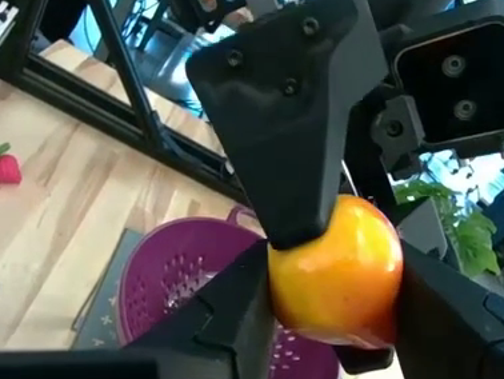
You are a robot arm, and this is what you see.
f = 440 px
If the orange fruit at pixel (338, 278) were slid straight up to the top edge of the photo, would it still be in the right half?
yes

Scanning the photo from the right edge inward, does the orange fruit at pixel (338, 278) show up earlier than the purple colander at pixel (150, 276)?
yes

Dragging the purple colander at pixel (150, 276) to the left in the image: away from the centre or toward the centre?
away from the centre

